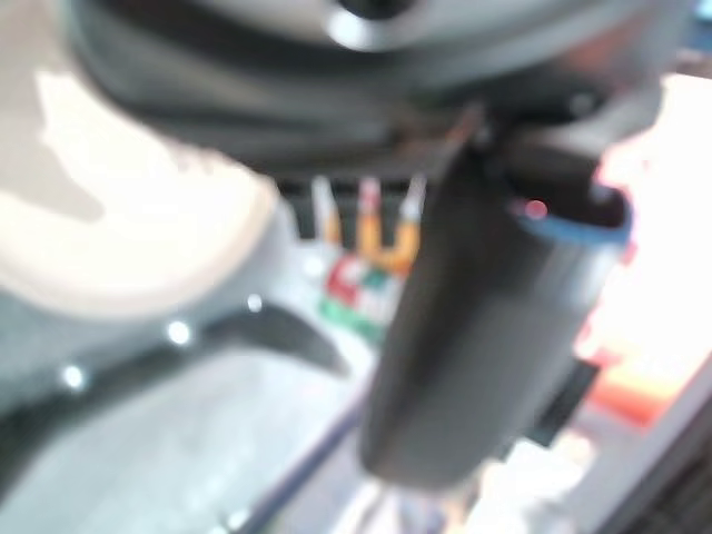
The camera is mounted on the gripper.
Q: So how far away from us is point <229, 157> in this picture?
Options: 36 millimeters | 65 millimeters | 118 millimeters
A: 65 millimeters
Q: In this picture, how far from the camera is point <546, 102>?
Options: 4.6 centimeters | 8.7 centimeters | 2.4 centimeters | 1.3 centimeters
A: 4.6 centimeters
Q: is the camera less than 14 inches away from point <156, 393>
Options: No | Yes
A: Yes
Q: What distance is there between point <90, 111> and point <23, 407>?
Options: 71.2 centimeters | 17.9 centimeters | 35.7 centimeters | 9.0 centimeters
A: 17.9 centimeters
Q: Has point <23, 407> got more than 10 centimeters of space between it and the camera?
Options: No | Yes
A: Yes
